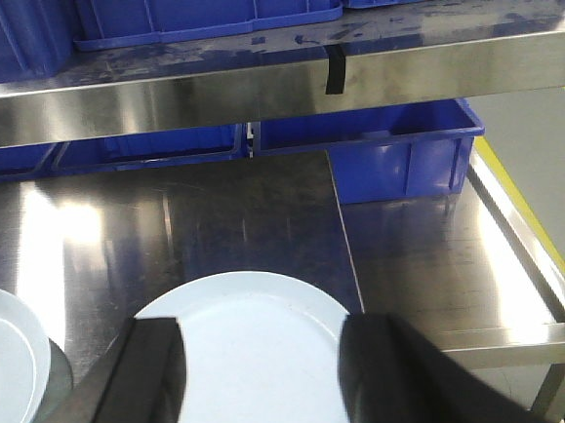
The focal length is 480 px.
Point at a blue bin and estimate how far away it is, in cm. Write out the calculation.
Pixel: (210, 143)
Endpoints: (54, 159), (245, 140)
Size in the image = √((245 - 54)² + (159 - 140)²) = 192 px
Real size ≈ 44.5 cm
Distance = focal length · real size / size in the image = 480 · 44.5 / 192 = 111.2 cm
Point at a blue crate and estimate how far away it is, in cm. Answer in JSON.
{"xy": [394, 151], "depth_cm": 101.7}
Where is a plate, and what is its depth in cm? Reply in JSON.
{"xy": [262, 406], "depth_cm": 31.1}
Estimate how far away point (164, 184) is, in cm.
52.5
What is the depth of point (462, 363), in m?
0.784
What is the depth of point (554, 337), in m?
0.769
